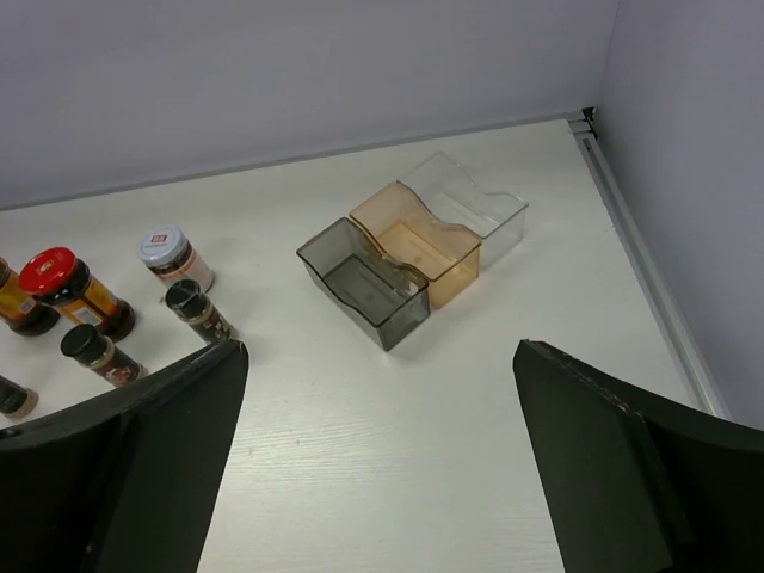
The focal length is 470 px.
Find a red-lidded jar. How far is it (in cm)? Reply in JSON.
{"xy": [62, 283], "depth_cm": 53.6}
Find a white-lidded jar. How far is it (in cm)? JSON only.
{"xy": [171, 257], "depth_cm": 58.0}
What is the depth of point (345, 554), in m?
0.43
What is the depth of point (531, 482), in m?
0.44
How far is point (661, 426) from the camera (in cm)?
7.6
